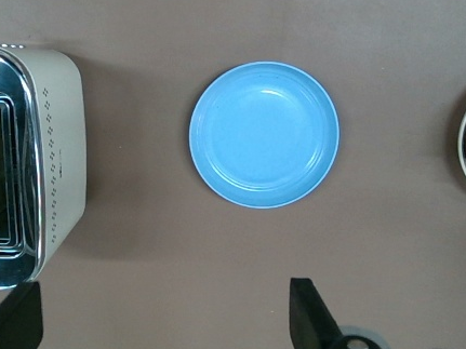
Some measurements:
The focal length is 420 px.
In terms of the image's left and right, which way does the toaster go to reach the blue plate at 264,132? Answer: Right
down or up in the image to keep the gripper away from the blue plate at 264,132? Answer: Down
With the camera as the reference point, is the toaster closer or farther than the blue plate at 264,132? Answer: Closer
